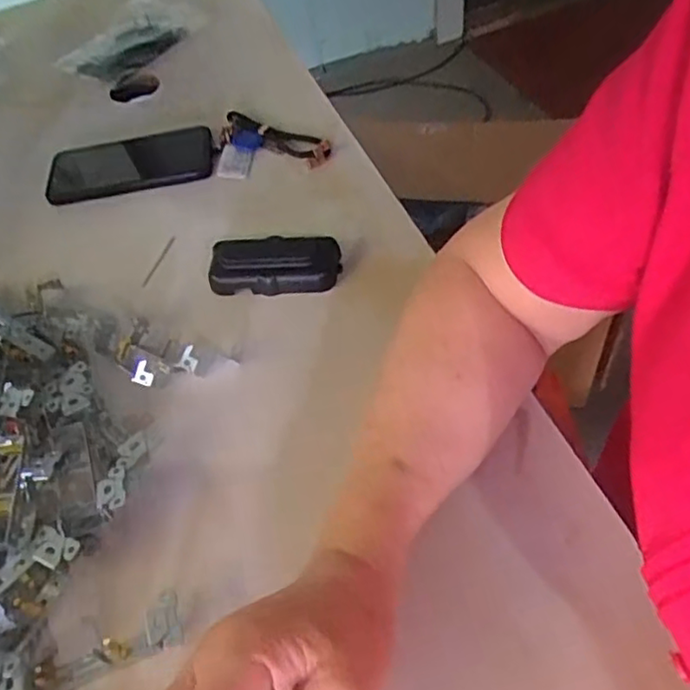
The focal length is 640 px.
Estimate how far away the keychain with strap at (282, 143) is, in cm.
65.1
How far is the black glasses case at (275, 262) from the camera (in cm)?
53.1
